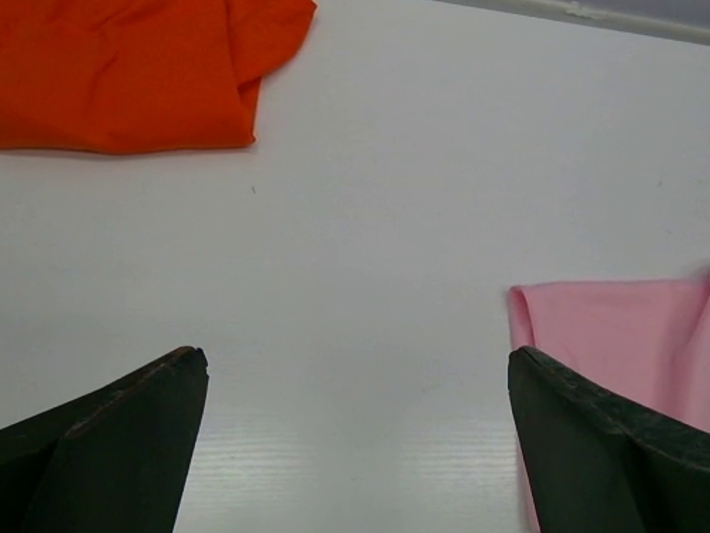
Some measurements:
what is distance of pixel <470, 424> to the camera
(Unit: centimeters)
37.7

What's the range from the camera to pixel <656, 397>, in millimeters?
399

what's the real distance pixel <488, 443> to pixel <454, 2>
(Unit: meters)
0.436

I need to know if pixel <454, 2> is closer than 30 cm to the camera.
No

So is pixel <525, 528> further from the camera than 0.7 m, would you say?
No

